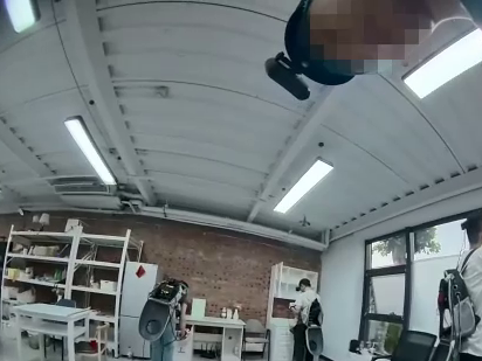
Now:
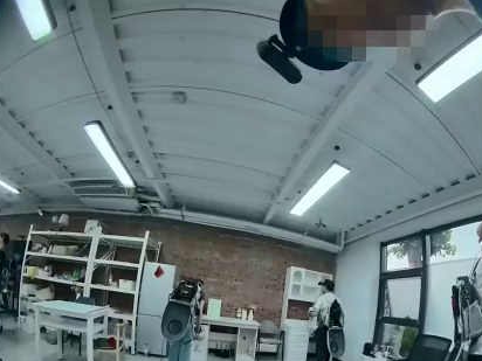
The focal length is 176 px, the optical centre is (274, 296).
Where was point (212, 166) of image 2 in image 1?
[194, 162]
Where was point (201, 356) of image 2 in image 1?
[186, 358]
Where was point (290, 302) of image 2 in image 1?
[276, 300]
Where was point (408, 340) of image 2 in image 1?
[393, 336]
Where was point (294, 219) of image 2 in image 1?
[278, 216]
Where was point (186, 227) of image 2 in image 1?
[168, 225]
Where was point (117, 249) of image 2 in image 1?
[98, 249]
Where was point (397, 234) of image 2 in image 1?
[381, 231]
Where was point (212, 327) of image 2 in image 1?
[197, 328]
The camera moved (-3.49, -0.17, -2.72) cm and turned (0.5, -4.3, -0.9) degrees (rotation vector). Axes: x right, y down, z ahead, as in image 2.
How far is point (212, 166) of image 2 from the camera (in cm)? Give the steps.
Match in image 1: (194, 162)
Lens distortion: too large to triangulate
Depth ~ 198.4 cm
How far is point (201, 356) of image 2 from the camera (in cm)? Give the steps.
Match in image 1: (186, 358)
Lens distortion: too large to triangulate
Depth ~ 265.0 cm
